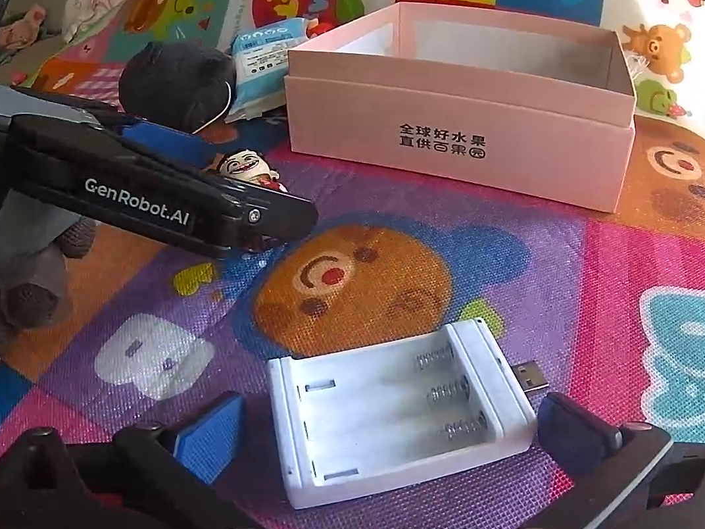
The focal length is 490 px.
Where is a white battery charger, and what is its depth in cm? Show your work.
Pixel: (402, 409)
Edge pixels: (276, 436), (520, 387)
Apparent span = √((520 − 276)² + (436 − 387)²) = 249 px
Actual span ≈ 6.7 cm
Depth = focal length × actual span / apparent span = 490 × 6.7 / 249 = 13.2 cm
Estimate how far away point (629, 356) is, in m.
0.174
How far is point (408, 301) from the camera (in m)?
0.201
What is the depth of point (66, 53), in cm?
54.9
